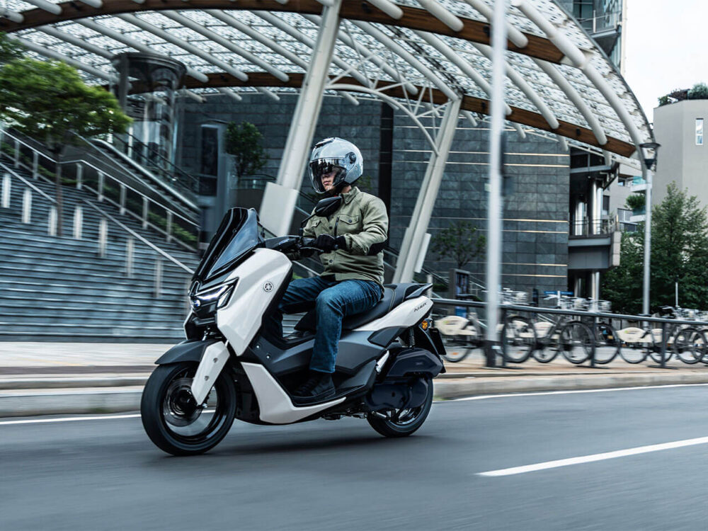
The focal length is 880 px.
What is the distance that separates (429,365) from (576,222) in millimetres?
44778

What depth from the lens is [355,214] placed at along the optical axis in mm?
5344

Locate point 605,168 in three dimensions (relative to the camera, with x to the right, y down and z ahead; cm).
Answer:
(1359, -522, 4725)

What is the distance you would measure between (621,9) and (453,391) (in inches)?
1666

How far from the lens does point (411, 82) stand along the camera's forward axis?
1296 inches

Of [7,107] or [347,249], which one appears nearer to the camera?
[347,249]

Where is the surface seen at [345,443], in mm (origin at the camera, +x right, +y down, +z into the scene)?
(-55, 1105, 5430)

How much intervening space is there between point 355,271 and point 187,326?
3.84 ft

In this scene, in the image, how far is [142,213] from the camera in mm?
22875

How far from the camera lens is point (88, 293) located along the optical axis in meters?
16.8

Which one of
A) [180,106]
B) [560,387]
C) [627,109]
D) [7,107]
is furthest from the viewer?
[180,106]

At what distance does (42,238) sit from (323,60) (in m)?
9.00

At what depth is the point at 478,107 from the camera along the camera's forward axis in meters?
33.9

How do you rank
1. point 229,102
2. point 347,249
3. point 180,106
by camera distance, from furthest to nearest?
1. point 229,102
2. point 180,106
3. point 347,249

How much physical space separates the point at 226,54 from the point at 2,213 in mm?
16815

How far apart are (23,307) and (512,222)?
33942 mm

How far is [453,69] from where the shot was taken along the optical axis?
3114cm

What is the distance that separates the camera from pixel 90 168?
23766mm

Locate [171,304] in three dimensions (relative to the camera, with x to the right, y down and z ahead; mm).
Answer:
(-3749, 793, 18000)

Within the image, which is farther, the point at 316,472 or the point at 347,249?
the point at 347,249

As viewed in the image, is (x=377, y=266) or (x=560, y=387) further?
(x=560, y=387)

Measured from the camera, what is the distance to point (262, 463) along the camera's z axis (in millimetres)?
4527

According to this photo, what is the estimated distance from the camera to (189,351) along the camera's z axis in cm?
445
